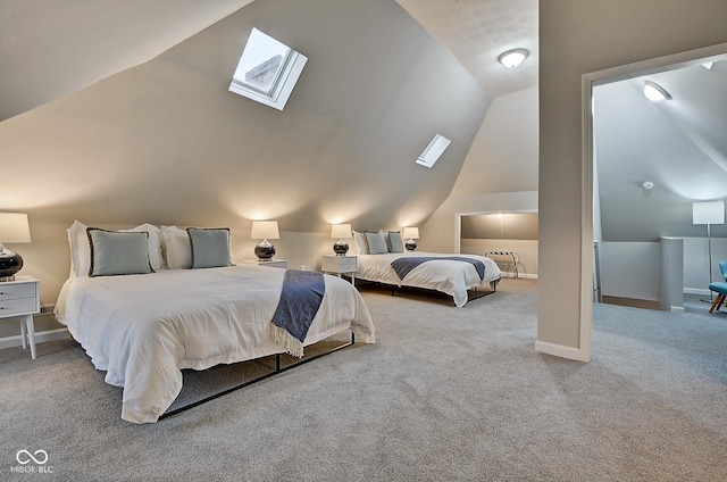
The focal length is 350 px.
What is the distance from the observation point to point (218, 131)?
11.2 feet

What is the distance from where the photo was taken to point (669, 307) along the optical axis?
4.27m

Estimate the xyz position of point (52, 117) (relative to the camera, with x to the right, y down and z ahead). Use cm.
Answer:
(-234, -93, 261)

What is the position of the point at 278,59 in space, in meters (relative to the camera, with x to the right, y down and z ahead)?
(-0.82, -1.77, 3.38)

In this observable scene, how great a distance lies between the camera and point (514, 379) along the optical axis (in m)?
2.32

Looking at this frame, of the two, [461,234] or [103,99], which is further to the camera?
[461,234]

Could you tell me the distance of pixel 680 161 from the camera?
4.29 m

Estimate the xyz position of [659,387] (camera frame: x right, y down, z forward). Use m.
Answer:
(1.88, 0.93, 2.20)

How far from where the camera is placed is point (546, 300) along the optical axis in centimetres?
279

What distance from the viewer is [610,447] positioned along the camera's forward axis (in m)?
1.58

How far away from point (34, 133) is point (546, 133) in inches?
157

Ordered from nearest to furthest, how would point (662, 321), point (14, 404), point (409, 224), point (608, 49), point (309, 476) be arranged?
point (309, 476)
point (14, 404)
point (608, 49)
point (662, 321)
point (409, 224)

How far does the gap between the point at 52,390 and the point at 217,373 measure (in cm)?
96

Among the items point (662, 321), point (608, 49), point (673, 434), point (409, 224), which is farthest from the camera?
point (409, 224)

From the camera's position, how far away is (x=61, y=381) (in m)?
2.31

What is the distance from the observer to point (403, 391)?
7.01 feet

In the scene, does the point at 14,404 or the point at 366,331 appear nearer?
the point at 14,404

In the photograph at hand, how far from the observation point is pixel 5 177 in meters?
2.81

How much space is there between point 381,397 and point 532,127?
512cm

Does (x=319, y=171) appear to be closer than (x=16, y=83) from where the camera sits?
No

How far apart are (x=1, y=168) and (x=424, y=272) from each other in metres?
4.36

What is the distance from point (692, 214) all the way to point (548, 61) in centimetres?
373

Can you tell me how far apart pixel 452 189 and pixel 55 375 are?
6.68 metres
